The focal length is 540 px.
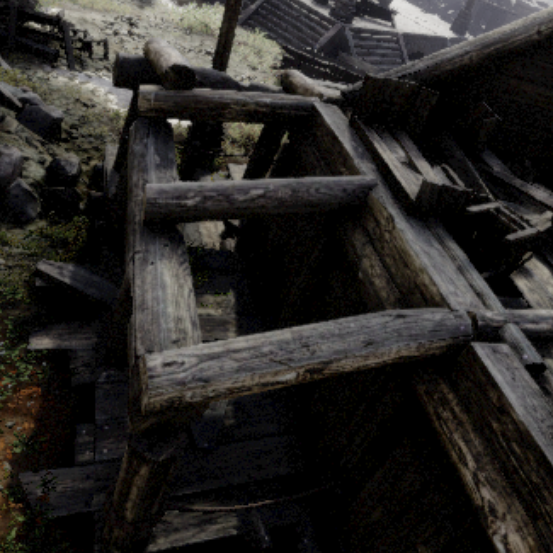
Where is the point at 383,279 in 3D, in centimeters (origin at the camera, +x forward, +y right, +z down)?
(530, 108, 3)

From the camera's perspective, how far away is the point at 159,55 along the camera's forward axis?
7725mm

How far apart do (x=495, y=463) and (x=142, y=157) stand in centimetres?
512

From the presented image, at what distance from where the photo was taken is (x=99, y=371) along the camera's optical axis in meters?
7.01

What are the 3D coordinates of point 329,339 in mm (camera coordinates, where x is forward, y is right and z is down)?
(4072, 415, 462)

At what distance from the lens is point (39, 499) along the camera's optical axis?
577cm

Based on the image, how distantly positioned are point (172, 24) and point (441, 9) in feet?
94.2

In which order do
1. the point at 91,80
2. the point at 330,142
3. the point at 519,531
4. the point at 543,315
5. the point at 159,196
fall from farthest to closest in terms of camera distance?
the point at 91,80 > the point at 330,142 > the point at 159,196 > the point at 543,315 > the point at 519,531

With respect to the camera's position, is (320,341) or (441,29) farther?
(441,29)

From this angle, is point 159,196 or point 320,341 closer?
point 320,341

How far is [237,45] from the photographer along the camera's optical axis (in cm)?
1961

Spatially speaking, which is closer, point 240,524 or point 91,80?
point 240,524

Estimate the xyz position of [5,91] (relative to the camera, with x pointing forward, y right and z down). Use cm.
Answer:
(1094, -498, -352)

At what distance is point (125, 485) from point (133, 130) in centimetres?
448

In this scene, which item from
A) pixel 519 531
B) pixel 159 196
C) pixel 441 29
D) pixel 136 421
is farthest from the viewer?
pixel 441 29

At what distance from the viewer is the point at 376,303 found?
5.26m

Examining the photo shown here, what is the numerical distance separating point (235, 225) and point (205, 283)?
5.70 ft

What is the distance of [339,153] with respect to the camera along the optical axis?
264 inches

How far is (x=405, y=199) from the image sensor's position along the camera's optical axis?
561cm

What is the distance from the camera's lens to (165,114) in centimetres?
720

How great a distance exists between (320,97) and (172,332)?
183 inches

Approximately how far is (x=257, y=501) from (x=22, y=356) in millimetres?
3238

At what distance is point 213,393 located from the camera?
3.91 m
